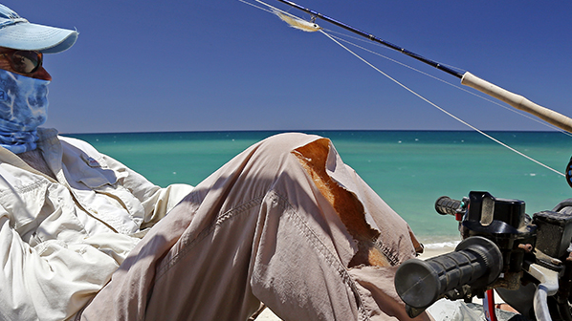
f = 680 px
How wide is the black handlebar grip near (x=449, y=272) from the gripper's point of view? 1.2 inches
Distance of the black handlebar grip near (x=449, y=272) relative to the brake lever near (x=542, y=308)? 8.8 inches
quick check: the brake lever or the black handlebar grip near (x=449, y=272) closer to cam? the black handlebar grip
